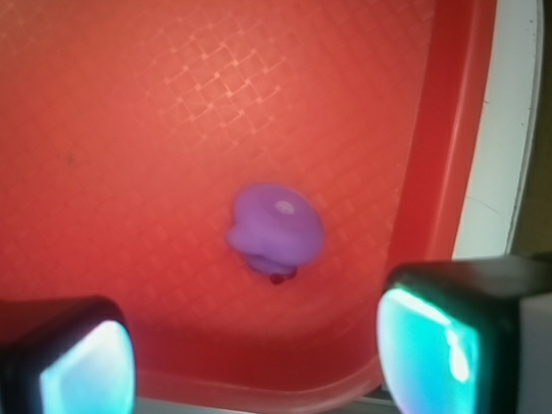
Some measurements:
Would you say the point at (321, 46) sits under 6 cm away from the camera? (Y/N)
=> N
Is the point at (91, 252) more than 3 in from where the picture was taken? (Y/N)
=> Y
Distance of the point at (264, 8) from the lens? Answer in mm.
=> Its depth is about 126 mm.
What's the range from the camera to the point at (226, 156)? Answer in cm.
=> The depth is 12.9 cm.
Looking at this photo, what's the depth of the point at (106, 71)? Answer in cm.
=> The camera is 12.0 cm from the point at (106, 71).
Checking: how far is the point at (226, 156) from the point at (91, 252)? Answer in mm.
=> They're about 64 mm apart.
